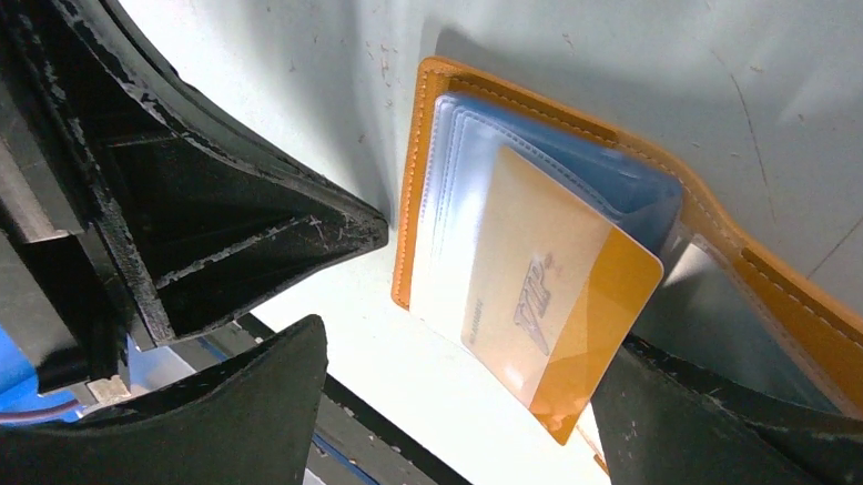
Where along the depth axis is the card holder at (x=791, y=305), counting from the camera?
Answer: 11.4 centimeters
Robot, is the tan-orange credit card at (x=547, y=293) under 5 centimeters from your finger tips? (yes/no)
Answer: yes
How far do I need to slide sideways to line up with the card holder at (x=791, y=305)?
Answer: right 8.1 centimeters
